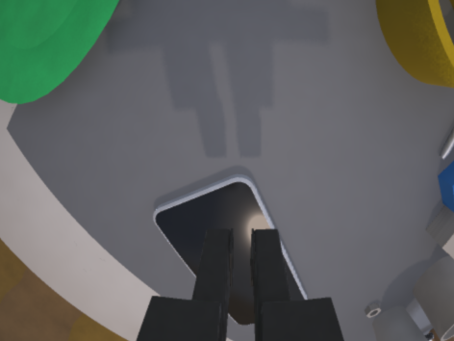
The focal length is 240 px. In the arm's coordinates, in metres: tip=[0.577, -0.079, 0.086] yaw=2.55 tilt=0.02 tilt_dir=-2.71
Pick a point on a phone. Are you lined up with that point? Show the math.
Phone: pixel (223, 212)
Spot straight below the gripper: (242, 203)
Error right in the picture ~ -0.012 m
Error up in the picture ~ -0.006 m
Picture right, in the arm's axes = (cos(yaw), sin(yaw)) = (cos(2.55), sin(2.55)) = (-0.830, 0.558)
Picture up, in the arm's axes = (-sin(yaw), cos(yaw)) = (-0.558, -0.830)
Move = error right * picture right + error up * picture up = -0.012 * (-0.830, 0.558) + (-0.006) * (-0.558, -0.830) = (0.013, -0.002) m
New position = tip + move = (0.577, -0.079) + (0.013, -0.002) = (0.590, -0.081) m
Length of the move = sqrt(0.013**2 + (-0.002)**2) = 0.013 m
Lined up (within 0.02 m)? 0.013 < 0.02, so yes
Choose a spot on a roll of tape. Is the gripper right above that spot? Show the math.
Roll of tape: pixel (423, 21)
Spot straight below the gripper: (242, 203)
Error right in the picture ~ 0.088 m
Error up in the picture ~ 0.110 m
Picture right, in the arm's axes = (cos(yaw), sin(yaw)) = (cos(2.55), sin(2.55)) = (-0.830, 0.558)
Picture up, in the arm's axes = (-sin(yaw), cos(yaw)) = (-0.558, -0.830)
Move = error right * picture right + error up * picture up = 0.088 * (-0.830, 0.558) + 0.110 * (-0.558, -0.830) = (-0.134, -0.042) m
New position = tip + move = (0.577, -0.079) + (-0.134, -0.042) = (0.443, -0.121) m
Length of the move = sqrt((-0.134)**2 + (-0.042)**2) = 0.140 m
Lined up (within 0.02 m)? 0.140 >= 0.02, so no
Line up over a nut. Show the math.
Nut: pixel (371, 308)
Spot straight below the gripper: (242, 203)
Error right in the picture ~ 0.141 m
Error up in the picture ~ -0.144 m
Picture right, in the arm's axes = (cos(yaw), sin(yaw)) = (cos(2.55), sin(2.55)) = (-0.830, 0.558)
Picture up, in the arm's axes = (-sin(yaw), cos(yaw)) = (-0.558, -0.830)
Move = error right * picture right + error up * picture up = 0.141 * (-0.830, 0.558) + (-0.144) * (-0.558, -0.830) = (-0.037, 0.198) m
New position = tip + move = (0.577, -0.079) + (-0.037, 0.198) = (0.540, 0.119) m
Length of the move = sqrt((-0.037)**2 + 0.198**2) = 0.201 m
Lined up before moving (within 0.02 m)? 0.201 >= 0.02, so no
